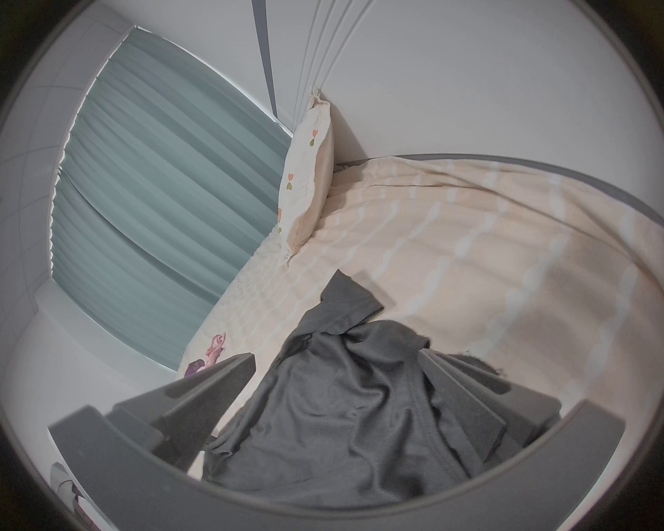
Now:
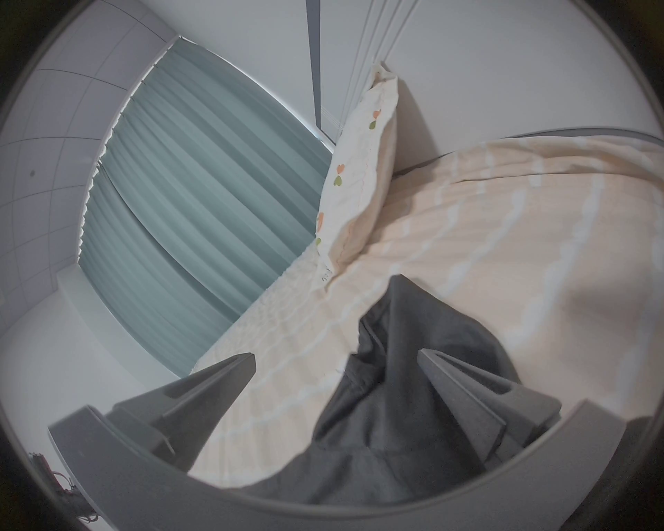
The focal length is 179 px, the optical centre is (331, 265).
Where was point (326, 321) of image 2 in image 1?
[288, 285]
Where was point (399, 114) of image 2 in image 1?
[334, 129]
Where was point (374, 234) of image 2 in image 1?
[319, 222]
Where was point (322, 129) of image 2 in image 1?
[278, 119]
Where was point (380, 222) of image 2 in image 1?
[323, 212]
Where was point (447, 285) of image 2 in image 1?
[346, 259]
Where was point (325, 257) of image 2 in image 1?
[284, 242]
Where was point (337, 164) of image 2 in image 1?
[287, 173]
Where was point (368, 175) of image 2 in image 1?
[309, 183]
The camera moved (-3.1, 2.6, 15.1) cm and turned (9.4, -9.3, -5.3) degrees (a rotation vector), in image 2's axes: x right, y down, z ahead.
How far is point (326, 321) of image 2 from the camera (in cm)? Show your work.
Match in image 1: (288, 285)
Lens distortion: small
Without the rotation = (288, 285) rotated by (-9.4, 9.3, 5.3) degrees = (314, 312)
Parallax in x = 314 − 326 = -12 px
Pixels from centre = 314 − 331 = -17 px
Depth = (focal length × move right − pixels from centre × move ahead) ÷ parallax = (179 × (-3.1) − (-17) × 15.1) ÷ (-12) = (-554.9 − (-256.7)) ÷ (-12) = -298.2 ÷ (-12) = 24.8 cm
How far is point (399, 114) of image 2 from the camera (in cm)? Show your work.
Match in image 1: (334, 129)
Lens distortion: too large to triangulate
Depth ≈ 29.1 cm
